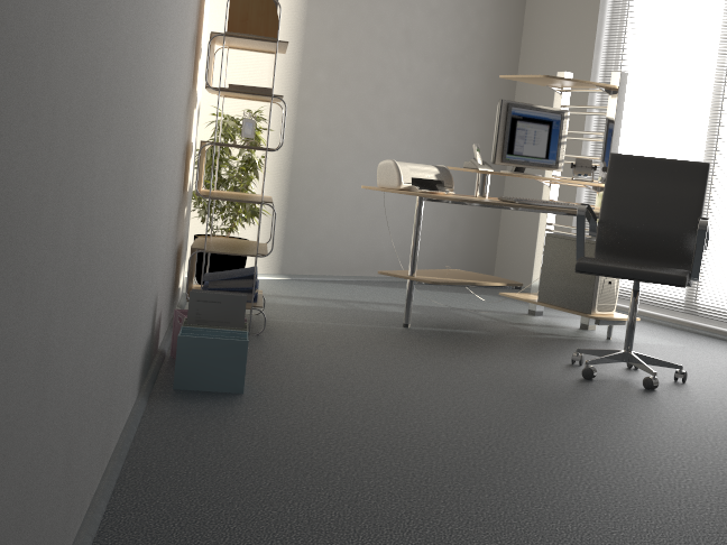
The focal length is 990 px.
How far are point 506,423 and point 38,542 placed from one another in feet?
6.98

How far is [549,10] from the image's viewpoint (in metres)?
7.51

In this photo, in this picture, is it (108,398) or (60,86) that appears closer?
(60,86)

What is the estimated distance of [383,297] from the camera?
6.47 m

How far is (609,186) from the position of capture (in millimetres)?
4824

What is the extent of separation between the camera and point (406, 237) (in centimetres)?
744

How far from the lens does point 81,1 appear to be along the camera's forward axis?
1589mm

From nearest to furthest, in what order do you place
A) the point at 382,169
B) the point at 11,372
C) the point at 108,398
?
the point at 11,372 → the point at 108,398 → the point at 382,169

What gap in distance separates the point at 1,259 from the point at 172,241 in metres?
3.08

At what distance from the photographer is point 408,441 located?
10.5 ft

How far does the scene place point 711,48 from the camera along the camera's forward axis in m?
6.33

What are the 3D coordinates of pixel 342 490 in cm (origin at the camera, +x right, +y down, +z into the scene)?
(-5, 58, 267)

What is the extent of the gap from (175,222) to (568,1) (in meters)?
4.19

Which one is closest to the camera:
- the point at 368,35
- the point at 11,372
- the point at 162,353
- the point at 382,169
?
the point at 11,372

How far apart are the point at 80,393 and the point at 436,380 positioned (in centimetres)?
231

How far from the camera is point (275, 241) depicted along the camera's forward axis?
6.84 meters

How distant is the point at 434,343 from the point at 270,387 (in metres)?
1.43

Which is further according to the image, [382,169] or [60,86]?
[382,169]

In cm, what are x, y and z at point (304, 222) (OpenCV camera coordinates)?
(-41, -35, 694)

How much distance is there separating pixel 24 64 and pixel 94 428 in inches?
47.9

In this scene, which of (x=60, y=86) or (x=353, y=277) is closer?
(x=60, y=86)

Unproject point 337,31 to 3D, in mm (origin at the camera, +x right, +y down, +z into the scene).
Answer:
(-180, -1657, 6847)

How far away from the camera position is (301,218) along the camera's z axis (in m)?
6.92
